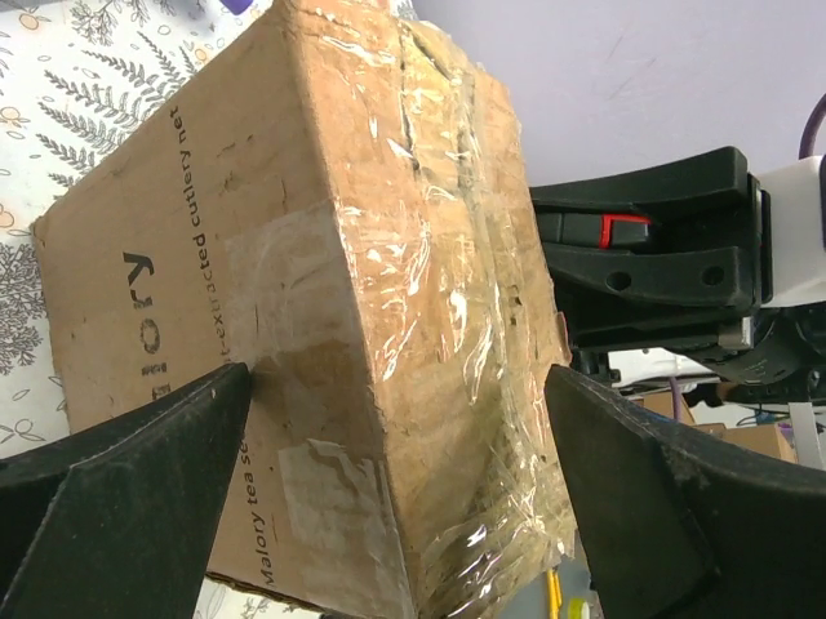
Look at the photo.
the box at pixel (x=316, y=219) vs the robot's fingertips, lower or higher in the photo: higher
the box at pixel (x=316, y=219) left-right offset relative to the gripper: 0.019 m to the left
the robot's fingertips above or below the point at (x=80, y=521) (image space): above
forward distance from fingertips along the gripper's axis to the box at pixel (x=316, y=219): 0.010 m
